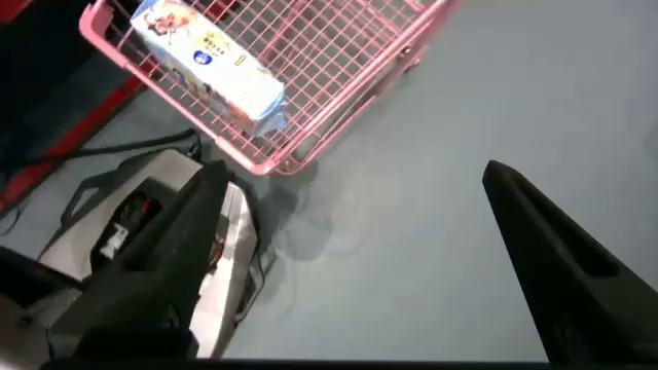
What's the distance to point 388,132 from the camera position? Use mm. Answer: That's 1088 mm.
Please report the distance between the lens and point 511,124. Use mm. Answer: It's 1099 mm away.
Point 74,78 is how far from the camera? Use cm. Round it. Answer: 103 cm or so.
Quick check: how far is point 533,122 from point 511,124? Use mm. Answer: I'd say 75 mm.
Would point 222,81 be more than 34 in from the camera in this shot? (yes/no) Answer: no
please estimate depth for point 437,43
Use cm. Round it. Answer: 107 cm.
